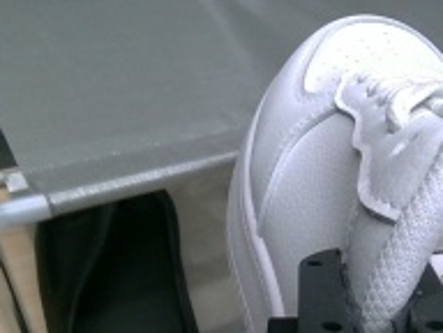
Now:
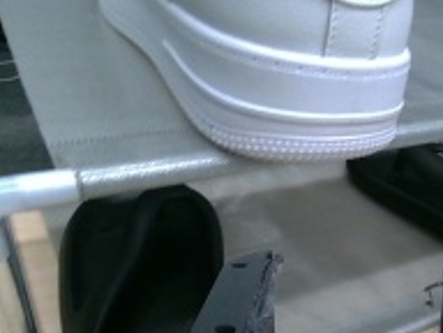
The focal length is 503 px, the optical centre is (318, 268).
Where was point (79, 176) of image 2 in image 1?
[50, 199]
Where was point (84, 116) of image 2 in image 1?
[48, 144]
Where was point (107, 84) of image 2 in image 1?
[65, 111]
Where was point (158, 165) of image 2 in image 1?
[110, 184]
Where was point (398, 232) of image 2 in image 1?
hidden
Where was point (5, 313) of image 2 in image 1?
[0, 302]
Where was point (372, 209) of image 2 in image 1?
hidden
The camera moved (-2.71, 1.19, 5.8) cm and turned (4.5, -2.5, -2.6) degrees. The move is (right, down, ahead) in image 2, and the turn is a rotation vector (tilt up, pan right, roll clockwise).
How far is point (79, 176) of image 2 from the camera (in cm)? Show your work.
In image 1: (50, 199)
Lens distortion: small
Without the rotation = (50, 199) rotated by (-4.5, 2.5, 2.6) degrees = (82, 229)
Shift in y = 229 - 176 = 53 px
Pixels from centre = 229 - 268 = -39 px
Depth = (focal length * move down - pixels from centre * move ahead) / shift = (503 * 1.19 - (-39) * 5.8) / 53 = (598.57 - (-226.2)) / 53 = 824.77 / 53 = 15.6 cm
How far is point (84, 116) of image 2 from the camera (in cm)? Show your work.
In image 1: (48, 144)
Lens distortion: small
Without the rotation = (48, 144) rotated by (-4.5, 2.5, 2.6) degrees = (85, 176)
Shift in y = 176 - 116 = 60 px
Pixels from centre = 176 - 268 = -92 px
Depth = (focal length * move down - pixels from centre * move ahead) / shift = (503 * 1.19 - (-92) * 5.8) / 60 = (598.57 - (-533.6)) / 60 = 1132.17 / 60 = 18.9 cm
